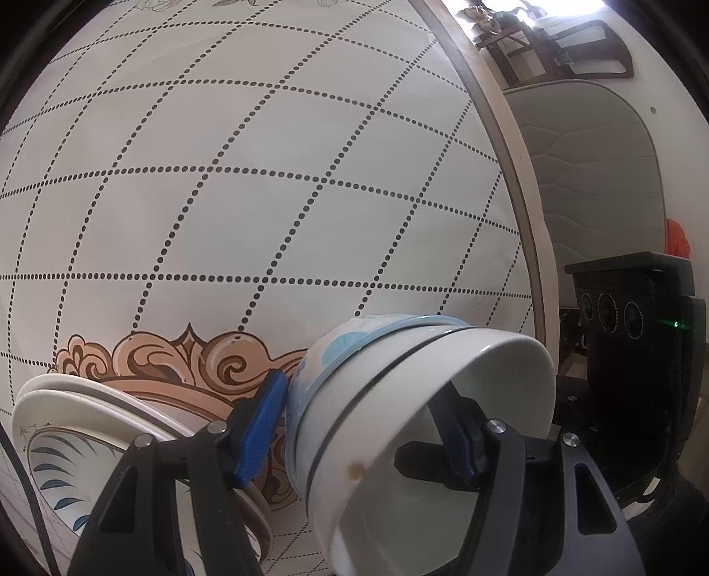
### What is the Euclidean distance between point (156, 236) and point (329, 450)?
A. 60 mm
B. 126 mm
B

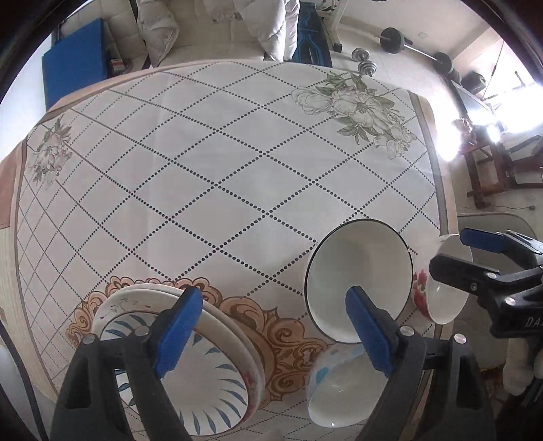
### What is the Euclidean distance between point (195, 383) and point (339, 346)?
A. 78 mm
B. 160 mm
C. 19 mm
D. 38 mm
B

